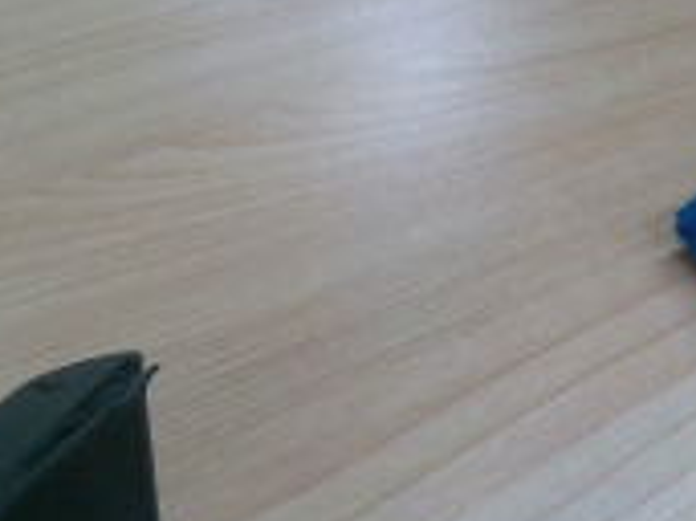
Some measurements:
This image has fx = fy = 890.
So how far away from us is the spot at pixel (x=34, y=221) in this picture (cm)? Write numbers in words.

Twenty-two centimetres.

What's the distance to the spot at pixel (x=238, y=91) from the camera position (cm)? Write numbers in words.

Twenty-five centimetres.

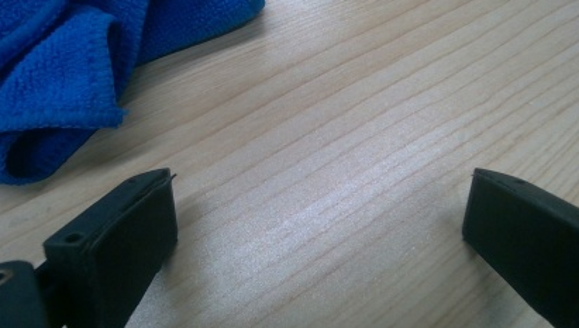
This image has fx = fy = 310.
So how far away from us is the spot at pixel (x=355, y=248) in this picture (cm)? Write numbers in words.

Ten centimetres.

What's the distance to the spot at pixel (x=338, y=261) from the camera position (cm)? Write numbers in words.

Nine centimetres.

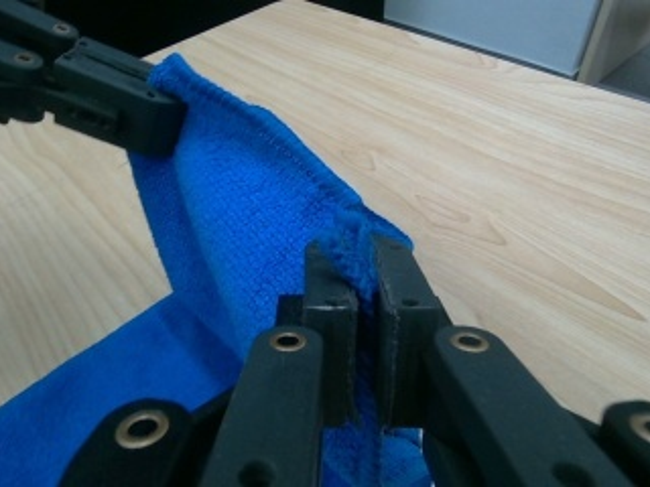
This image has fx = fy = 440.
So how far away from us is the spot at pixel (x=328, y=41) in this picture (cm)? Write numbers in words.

Forty-five centimetres.

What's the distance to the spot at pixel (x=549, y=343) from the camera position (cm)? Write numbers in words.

Twenty centimetres.

